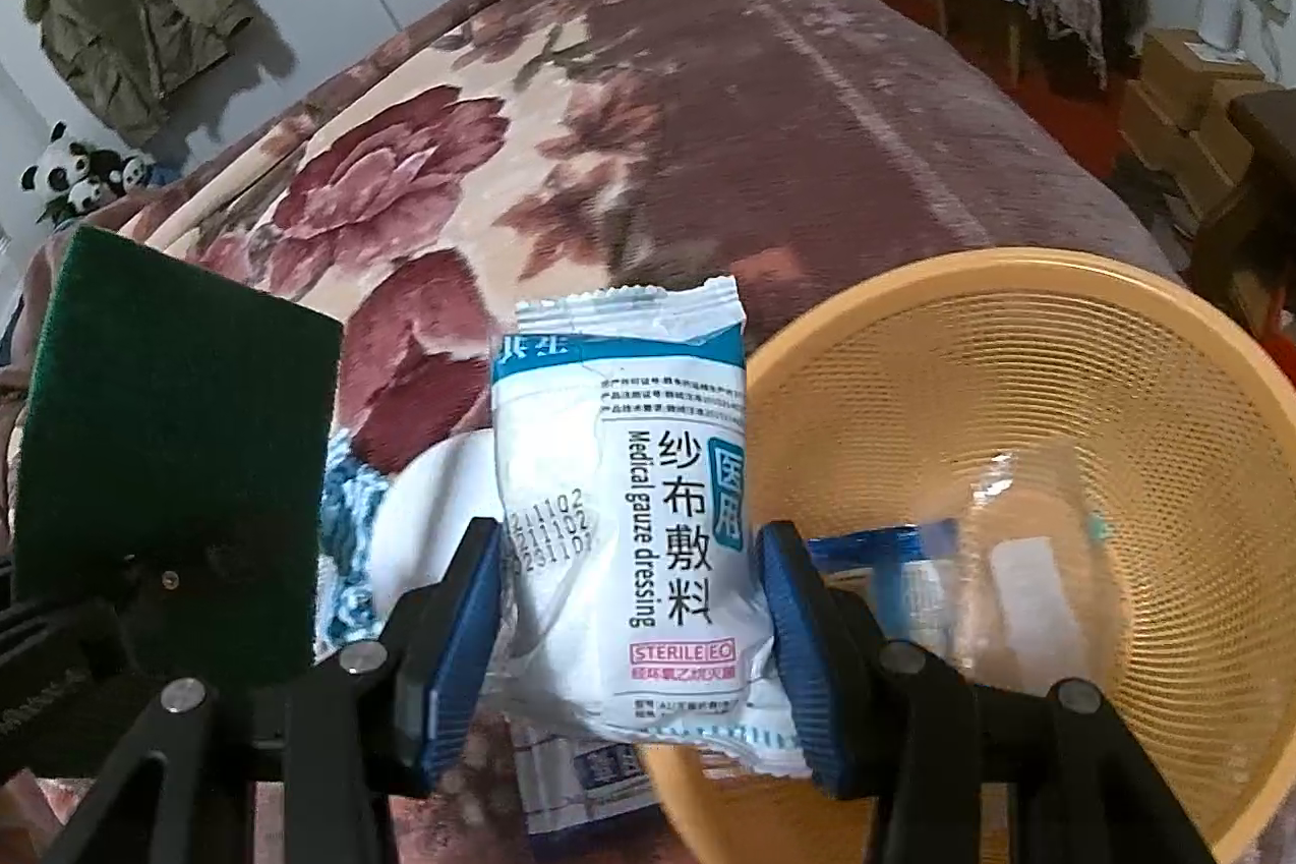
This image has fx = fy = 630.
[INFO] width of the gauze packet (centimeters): 4.2
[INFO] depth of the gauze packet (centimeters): 10.4
